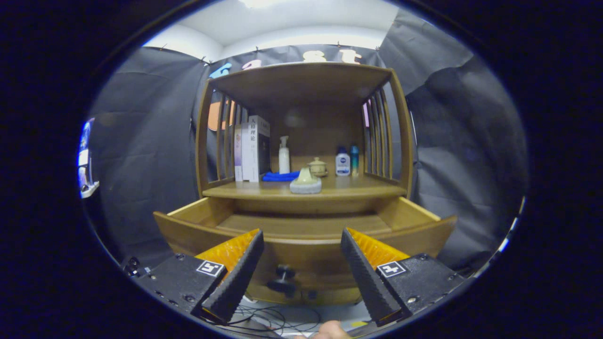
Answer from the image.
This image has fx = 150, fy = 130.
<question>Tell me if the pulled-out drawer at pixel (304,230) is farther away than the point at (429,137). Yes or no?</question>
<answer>no</answer>
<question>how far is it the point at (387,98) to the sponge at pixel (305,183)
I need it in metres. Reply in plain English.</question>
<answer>A straight line from the point at (387,98) to the sponge at pixel (305,183) would be 1.015 metres long.</answer>
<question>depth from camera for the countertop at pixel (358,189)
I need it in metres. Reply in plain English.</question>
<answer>The range from the camera to the countertop at pixel (358,189) is 0.374 metres.</answer>
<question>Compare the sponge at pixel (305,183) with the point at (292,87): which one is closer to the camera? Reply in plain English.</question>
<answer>From the camera's viewpoint, the closer of the sponge at pixel (305,183) and the point at (292,87) is the sponge at pixel (305,183).</answer>
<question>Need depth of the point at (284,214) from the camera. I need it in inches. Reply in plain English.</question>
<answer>In this image, the depth of the point at (284,214) is roughly 18.8 inches.</answer>
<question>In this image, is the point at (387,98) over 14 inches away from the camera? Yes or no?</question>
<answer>yes</answer>
